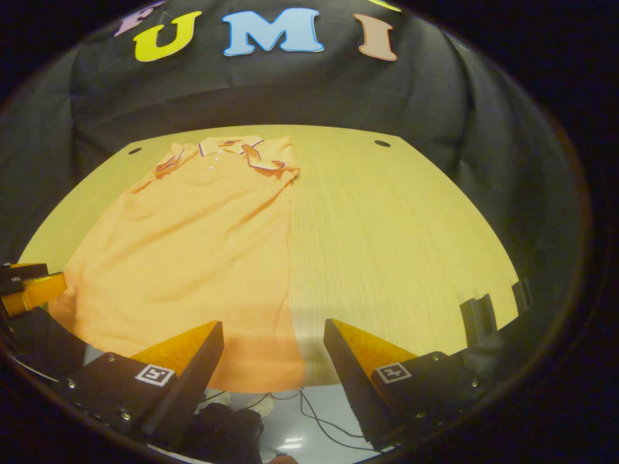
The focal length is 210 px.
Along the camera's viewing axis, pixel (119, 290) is 14.1 cm out.
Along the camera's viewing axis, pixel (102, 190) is 25.4 cm out.
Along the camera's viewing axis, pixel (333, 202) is 27.8 cm out.
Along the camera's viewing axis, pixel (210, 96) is 46.7 cm out.
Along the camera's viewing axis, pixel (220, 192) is 26.1 cm out.
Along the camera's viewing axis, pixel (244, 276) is 18.5 cm out.
